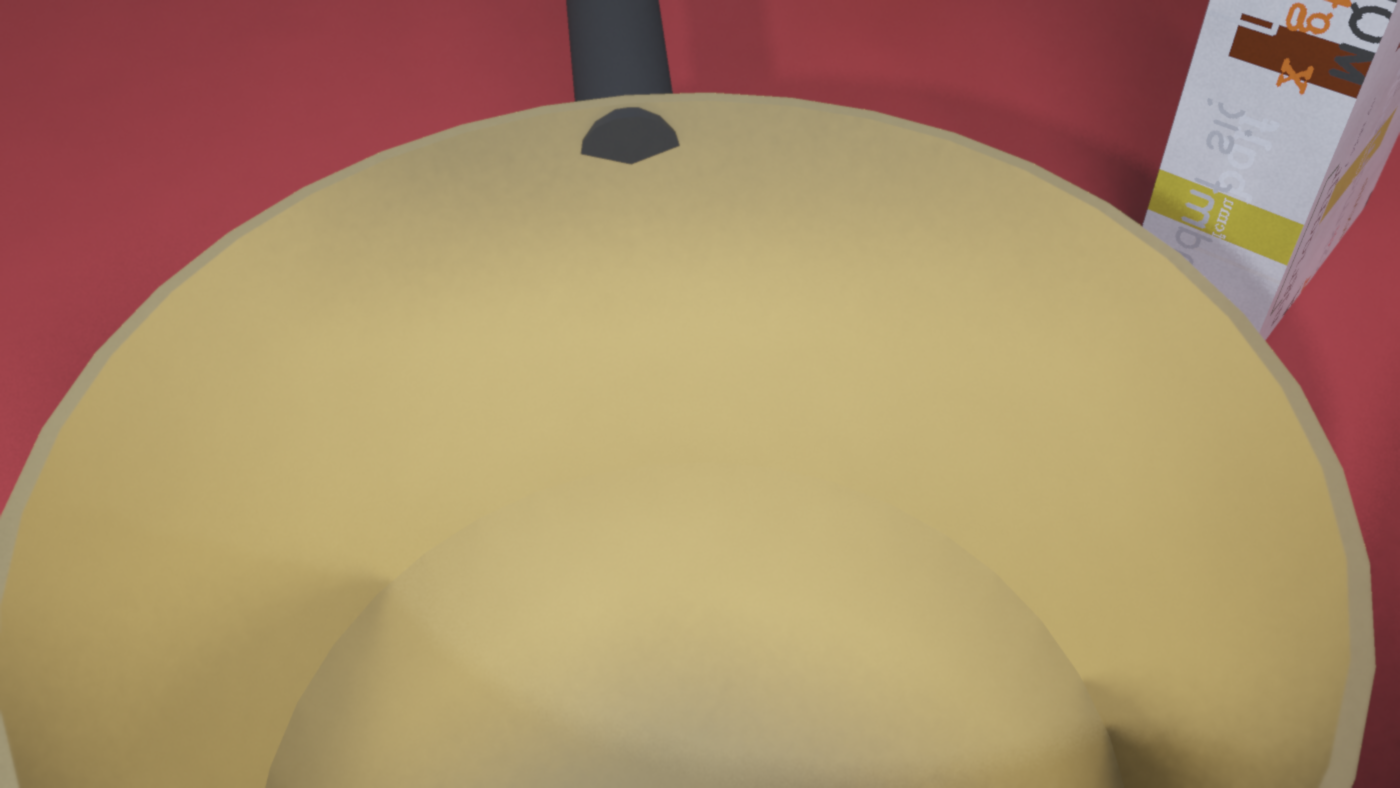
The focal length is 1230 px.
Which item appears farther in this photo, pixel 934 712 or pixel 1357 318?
pixel 1357 318

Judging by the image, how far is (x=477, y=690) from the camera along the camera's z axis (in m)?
0.286

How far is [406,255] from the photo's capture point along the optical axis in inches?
10.22

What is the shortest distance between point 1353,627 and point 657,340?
17.5cm

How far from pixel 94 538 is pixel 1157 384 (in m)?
0.189

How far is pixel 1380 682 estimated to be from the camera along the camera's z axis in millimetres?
287

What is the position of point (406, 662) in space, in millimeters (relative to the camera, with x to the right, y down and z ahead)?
(-70, 64, 291)

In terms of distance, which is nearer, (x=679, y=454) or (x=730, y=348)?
(x=730, y=348)

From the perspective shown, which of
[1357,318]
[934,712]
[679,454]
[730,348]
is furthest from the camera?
[1357,318]

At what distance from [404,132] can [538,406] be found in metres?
0.191

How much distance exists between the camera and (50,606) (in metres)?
0.186

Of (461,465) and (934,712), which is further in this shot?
(461,465)

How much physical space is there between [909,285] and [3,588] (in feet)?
0.600

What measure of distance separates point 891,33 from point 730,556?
0.895 feet

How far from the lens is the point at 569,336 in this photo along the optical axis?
29.6 cm

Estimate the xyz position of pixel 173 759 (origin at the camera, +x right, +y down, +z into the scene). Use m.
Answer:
(-0.096, 0.067, 0.224)

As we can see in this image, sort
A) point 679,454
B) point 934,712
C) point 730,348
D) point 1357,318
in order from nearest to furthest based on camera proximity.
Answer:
point 934,712, point 730,348, point 679,454, point 1357,318

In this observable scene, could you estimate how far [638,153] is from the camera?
264 millimetres

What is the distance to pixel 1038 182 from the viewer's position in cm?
23.5

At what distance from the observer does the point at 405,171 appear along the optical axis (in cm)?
24.7

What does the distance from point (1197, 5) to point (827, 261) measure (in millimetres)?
318

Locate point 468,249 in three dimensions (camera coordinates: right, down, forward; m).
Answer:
(-0.050, -0.031, 0.268)

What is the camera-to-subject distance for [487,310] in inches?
11.05
